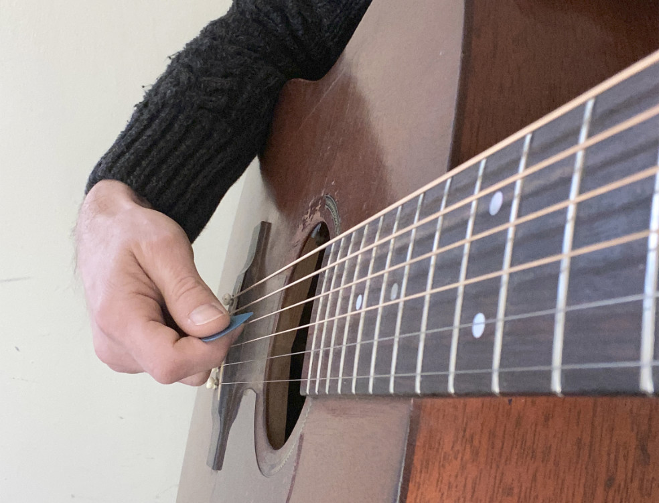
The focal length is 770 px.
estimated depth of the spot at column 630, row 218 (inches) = 7.4
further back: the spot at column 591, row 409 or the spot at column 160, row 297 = spot at column 160, row 297
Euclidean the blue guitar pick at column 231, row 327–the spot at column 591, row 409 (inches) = 6.9
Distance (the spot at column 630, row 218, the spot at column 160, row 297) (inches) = 9.4
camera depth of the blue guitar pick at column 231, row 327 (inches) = 13.8
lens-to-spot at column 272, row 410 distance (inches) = 13.8
